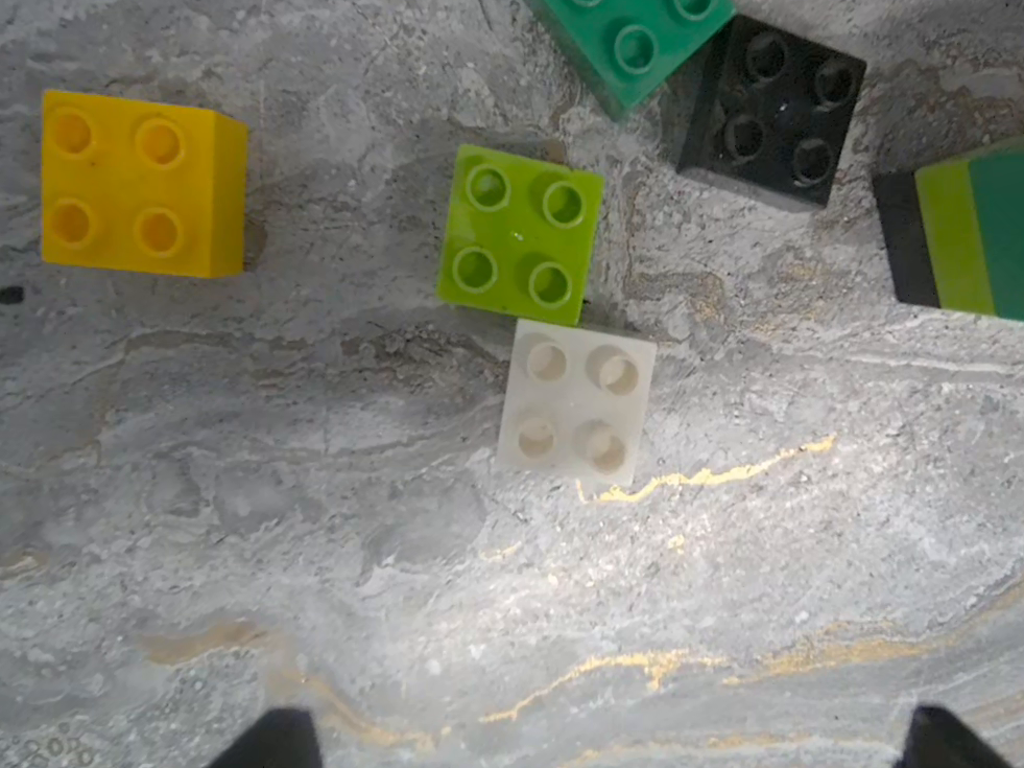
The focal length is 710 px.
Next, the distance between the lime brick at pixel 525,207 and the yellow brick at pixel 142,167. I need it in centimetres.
approx. 8 centimetres

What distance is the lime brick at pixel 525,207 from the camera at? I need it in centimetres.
approx. 15 centimetres

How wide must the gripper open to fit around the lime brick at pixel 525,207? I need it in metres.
approx. 0.03 metres

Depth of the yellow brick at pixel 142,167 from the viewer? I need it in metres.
approx. 0.14 metres

